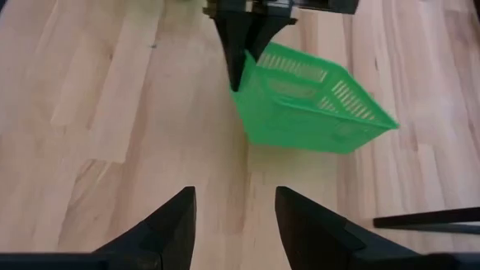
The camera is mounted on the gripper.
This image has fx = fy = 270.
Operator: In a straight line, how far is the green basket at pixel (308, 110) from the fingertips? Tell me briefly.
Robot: About 6 inches from the green basket.
